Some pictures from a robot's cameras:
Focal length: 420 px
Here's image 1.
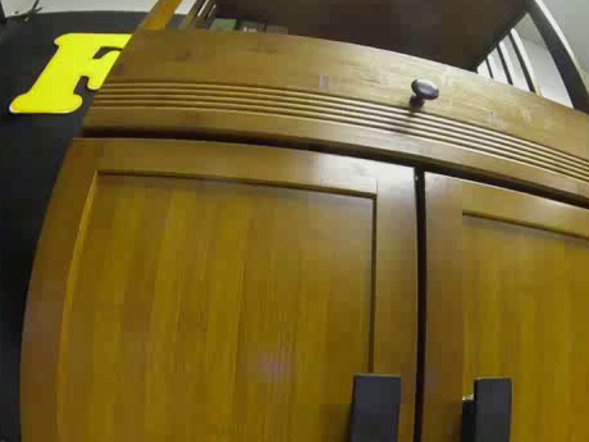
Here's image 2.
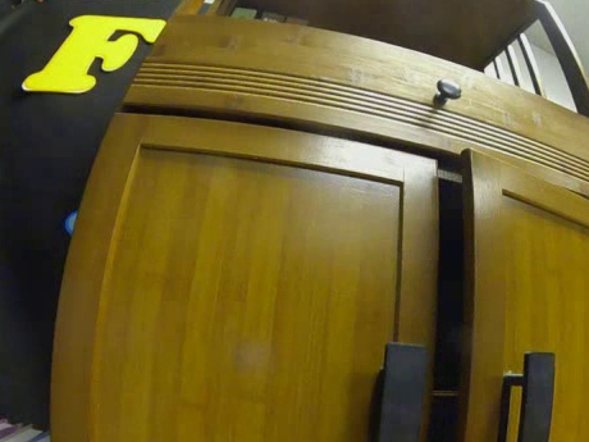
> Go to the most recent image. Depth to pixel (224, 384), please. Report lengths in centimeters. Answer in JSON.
{"estimate_cm": 25.4}
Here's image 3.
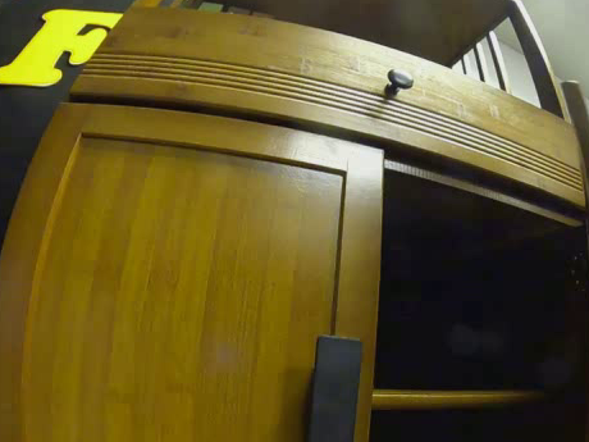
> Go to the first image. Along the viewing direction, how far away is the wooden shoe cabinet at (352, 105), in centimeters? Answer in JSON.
{"estimate_cm": 34.7}
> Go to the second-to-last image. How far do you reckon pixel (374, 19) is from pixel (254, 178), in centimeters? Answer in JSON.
{"estimate_cm": 65.9}
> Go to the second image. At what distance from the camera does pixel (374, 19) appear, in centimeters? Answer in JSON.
{"estimate_cm": 75.9}
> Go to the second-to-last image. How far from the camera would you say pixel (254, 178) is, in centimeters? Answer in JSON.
{"estimate_cm": 31.5}
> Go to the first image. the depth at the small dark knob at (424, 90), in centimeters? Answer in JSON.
{"estimate_cm": 34.1}
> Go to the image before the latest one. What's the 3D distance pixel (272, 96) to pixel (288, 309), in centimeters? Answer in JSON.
{"estimate_cm": 20.7}
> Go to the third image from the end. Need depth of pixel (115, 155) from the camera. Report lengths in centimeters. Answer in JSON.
{"estimate_cm": 29.9}
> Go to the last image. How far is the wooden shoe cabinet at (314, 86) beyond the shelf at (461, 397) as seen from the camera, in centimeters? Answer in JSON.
{"estimate_cm": 7.6}
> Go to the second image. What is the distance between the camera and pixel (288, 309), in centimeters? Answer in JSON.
{"estimate_cm": 28.1}
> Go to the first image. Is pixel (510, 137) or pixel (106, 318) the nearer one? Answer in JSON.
{"estimate": "pixel (106, 318)"}
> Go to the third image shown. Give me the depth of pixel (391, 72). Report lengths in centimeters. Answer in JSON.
{"estimate_cm": 36.5}
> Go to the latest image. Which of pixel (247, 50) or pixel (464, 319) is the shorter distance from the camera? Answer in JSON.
{"estimate": "pixel (247, 50)"}
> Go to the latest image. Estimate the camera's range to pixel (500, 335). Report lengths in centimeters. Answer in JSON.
{"estimate_cm": 51.3}
